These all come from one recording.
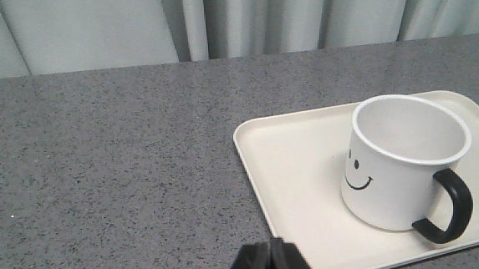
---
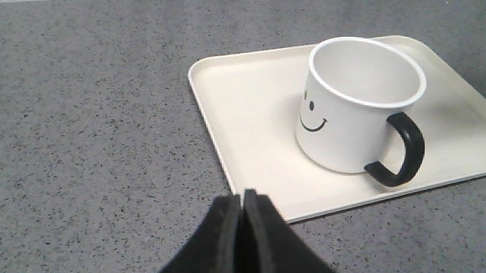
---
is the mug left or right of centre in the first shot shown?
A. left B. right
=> B
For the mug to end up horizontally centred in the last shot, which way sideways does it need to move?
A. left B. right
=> A
